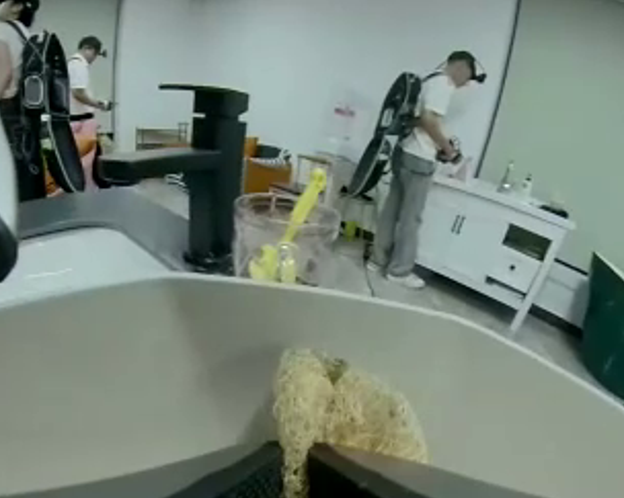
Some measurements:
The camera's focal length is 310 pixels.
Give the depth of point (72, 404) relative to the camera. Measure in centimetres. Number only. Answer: 8.6
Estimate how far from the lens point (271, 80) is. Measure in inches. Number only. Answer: 132.7
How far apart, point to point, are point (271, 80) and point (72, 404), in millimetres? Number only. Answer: 3850
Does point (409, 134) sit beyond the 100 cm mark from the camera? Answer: yep
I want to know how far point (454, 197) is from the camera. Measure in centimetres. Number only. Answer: 204.5
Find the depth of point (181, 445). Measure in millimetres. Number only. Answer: 107
